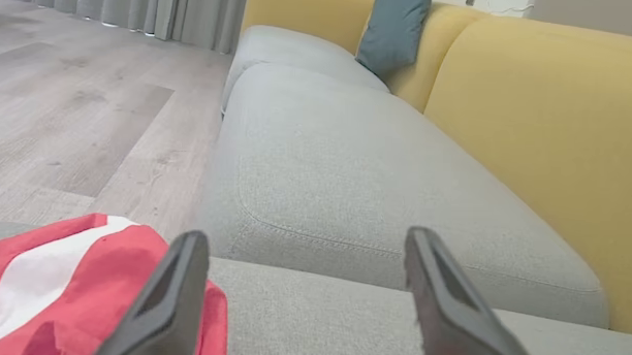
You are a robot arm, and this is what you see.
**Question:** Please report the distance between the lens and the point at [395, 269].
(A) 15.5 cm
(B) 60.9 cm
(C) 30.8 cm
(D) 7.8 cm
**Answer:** B

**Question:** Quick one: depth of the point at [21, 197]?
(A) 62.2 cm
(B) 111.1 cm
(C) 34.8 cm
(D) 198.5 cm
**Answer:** B

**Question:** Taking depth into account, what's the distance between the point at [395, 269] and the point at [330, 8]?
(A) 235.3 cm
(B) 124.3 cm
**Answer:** A

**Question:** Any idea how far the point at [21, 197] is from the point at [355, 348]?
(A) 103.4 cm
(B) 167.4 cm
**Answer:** A

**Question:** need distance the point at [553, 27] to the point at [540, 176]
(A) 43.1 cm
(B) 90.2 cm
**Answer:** A

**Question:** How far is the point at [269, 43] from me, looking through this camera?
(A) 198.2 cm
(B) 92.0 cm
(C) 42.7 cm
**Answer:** A

